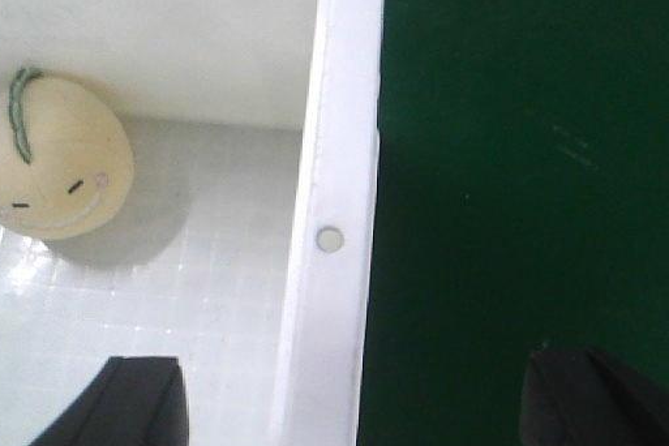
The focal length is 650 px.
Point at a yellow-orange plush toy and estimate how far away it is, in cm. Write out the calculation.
Location: (55, 168)
Opposite edges: (17, 231), (88, 89)
Size in the image = √((88 − 17)² + (231 − 89)²) = 159 px
Actual size ≈ 7.7 cm
Distance = focal length × actual size / size in the image = 650 × 7.7 / 159 = 31.5 cm
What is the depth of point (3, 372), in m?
0.337
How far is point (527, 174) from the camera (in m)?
0.379
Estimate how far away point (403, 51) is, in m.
0.398
